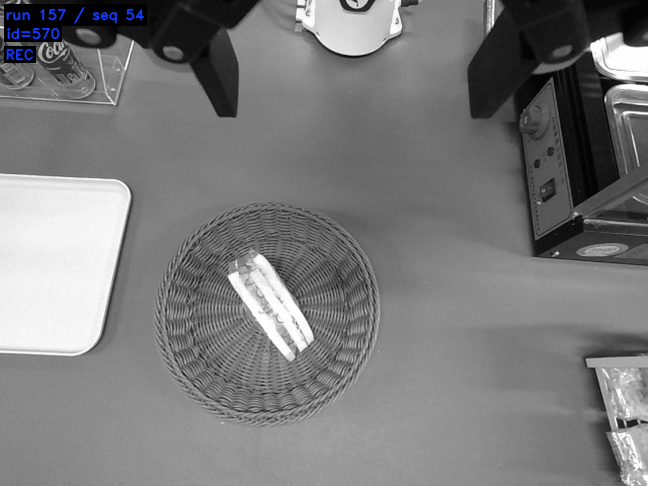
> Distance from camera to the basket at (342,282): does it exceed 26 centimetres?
Yep.
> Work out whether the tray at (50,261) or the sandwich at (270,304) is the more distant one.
The tray.
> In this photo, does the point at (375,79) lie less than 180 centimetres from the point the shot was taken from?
Yep.
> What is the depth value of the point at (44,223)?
59.2 centimetres.
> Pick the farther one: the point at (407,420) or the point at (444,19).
The point at (444,19).
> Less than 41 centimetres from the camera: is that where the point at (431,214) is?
Nope.
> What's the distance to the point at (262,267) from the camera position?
46.0 centimetres.
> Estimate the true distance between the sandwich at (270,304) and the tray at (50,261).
35.4 centimetres.
